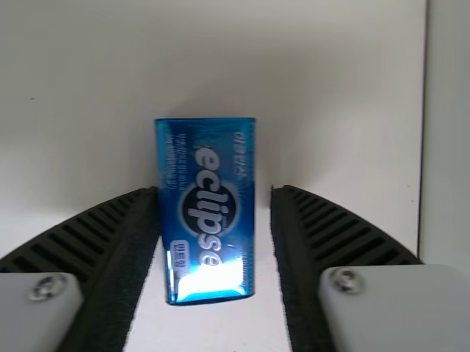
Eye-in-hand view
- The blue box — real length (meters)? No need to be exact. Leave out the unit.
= 0.07
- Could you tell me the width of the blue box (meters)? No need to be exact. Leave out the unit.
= 0.03
